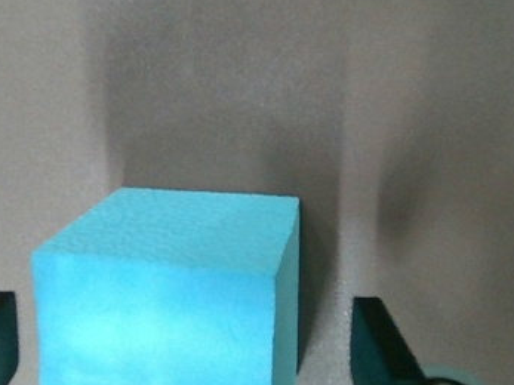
Determine how far the end effector tips are from the light blue block at pixel [165, 341]. Answer in cm. Round it. Number only.
4
